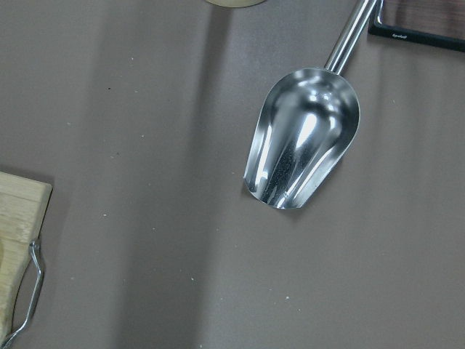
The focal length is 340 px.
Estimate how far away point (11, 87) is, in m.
0.386
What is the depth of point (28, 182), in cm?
35.7
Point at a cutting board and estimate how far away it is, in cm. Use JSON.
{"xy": [25, 196], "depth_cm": 35.5}
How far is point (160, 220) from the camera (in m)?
0.368
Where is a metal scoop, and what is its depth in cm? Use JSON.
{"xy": [307, 125], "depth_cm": 35.2}
